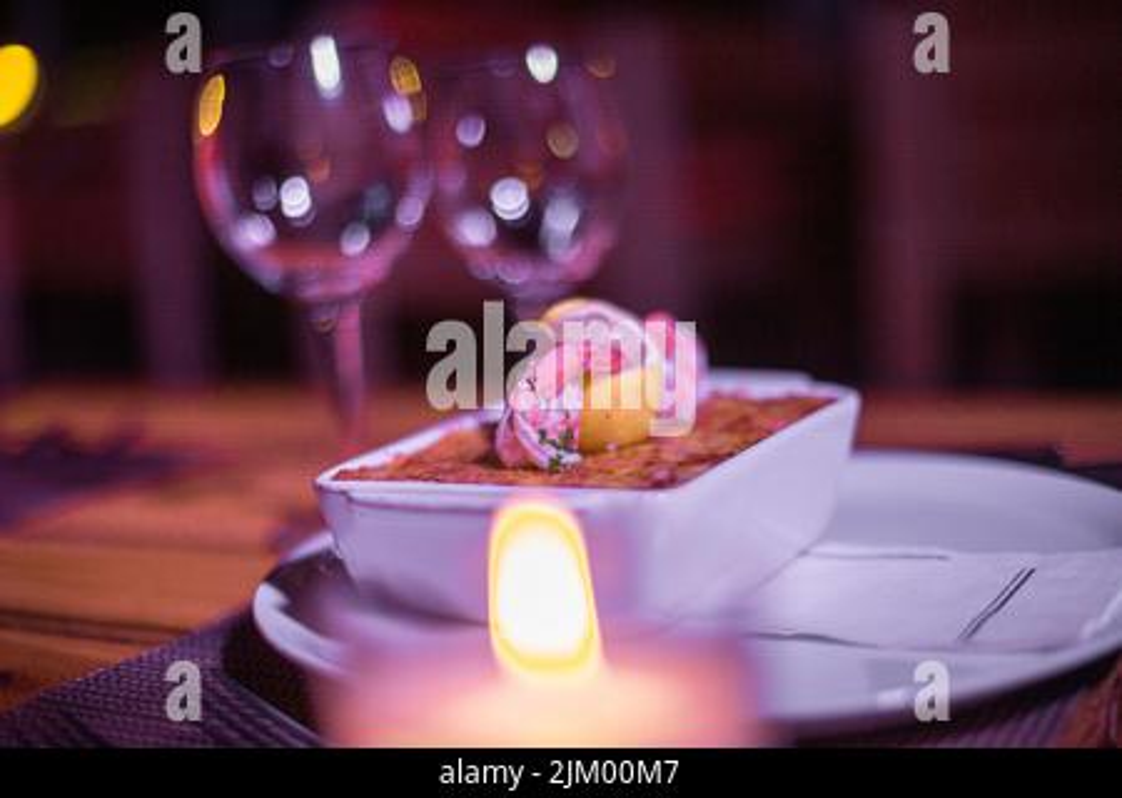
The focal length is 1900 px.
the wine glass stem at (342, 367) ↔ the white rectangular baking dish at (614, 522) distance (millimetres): 261
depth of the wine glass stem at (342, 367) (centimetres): 79
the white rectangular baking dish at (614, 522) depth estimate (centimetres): 56
